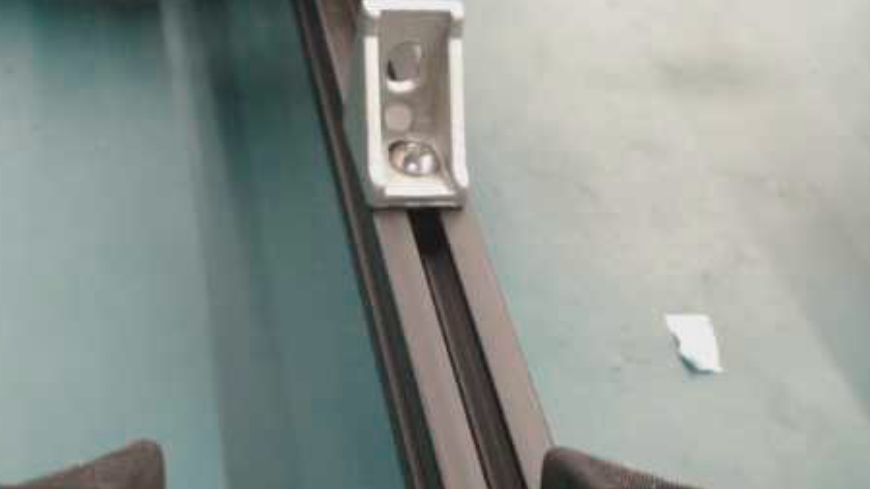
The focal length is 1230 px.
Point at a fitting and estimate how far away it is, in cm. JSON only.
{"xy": [414, 101], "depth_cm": 23.7}
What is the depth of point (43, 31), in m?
0.323
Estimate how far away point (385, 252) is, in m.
0.220
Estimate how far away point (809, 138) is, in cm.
33.3
